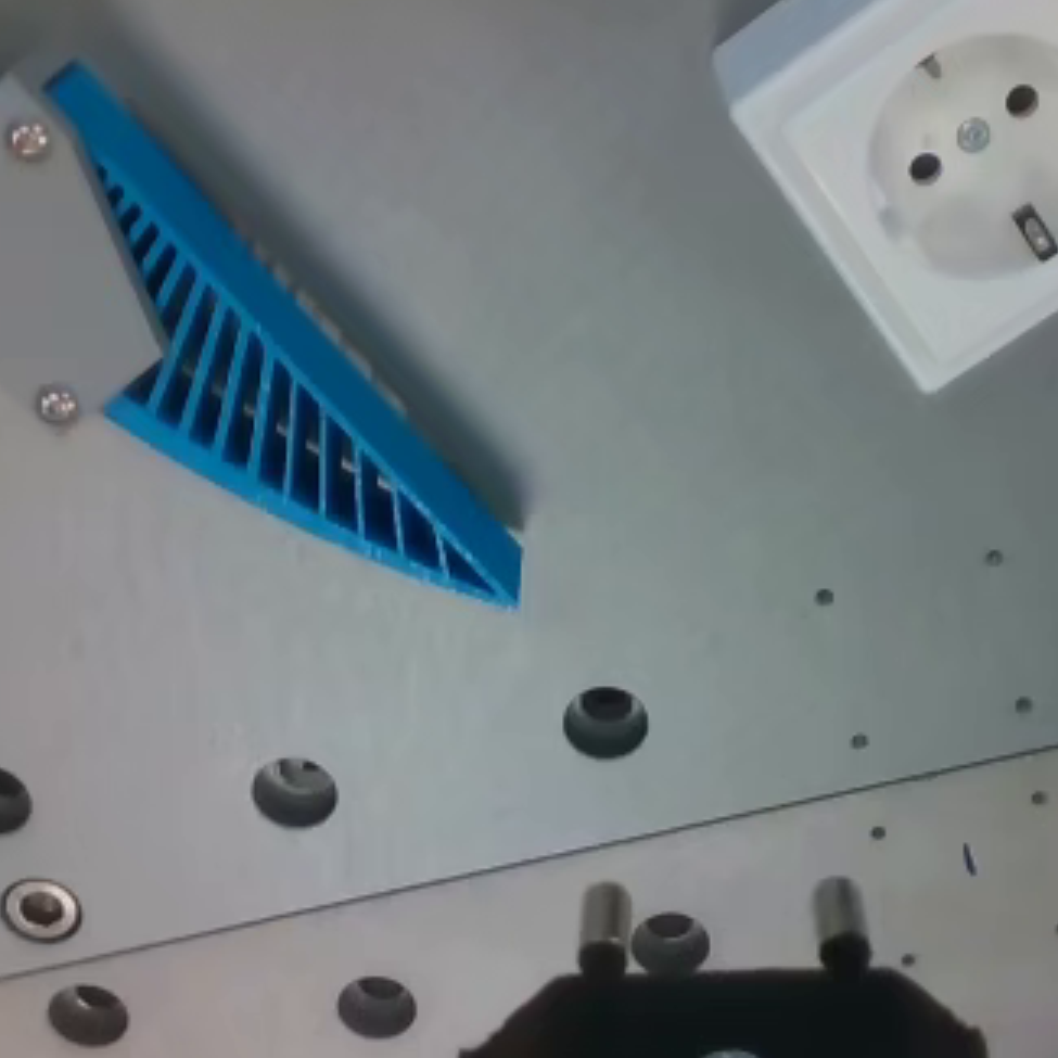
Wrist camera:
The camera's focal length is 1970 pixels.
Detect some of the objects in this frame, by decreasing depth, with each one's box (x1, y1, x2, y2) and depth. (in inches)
1. silver metal screw: [0, 879, 81, 944]; 17.4 in
2. blue fin gripper finger: [46, 65, 521, 609]; 14.7 in
3. silver metal screw: [7, 117, 52, 163]; 12.8 in

